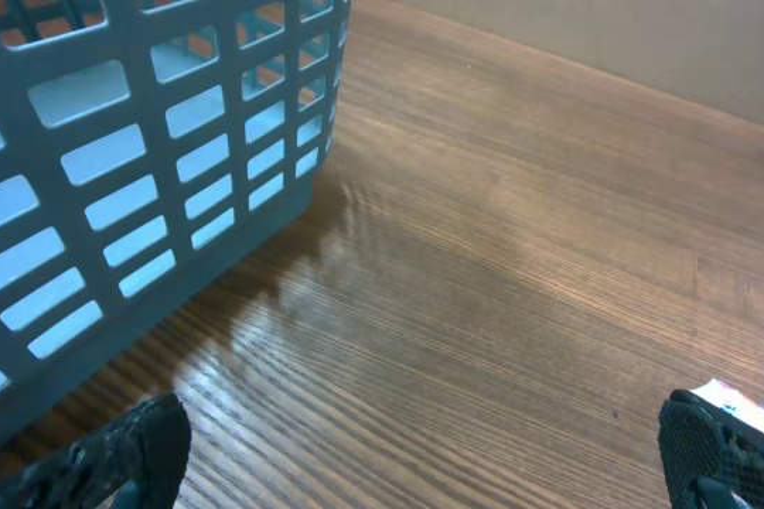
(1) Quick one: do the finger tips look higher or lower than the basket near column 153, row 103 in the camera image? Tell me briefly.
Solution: The finger tips are lower in the camera image.
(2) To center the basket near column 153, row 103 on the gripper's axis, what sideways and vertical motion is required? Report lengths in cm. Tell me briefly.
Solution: Go 9.1 cm to the left and 5.1 cm up.
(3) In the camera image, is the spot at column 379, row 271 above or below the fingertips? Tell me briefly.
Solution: The spot at column 379, row 271 appears above the fingertips in the camera image.
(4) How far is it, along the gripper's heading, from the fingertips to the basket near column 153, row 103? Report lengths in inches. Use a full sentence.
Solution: Only counting the approach direction, the basket near column 153, row 103 is forward of the fingertip plane by 3.5 in.
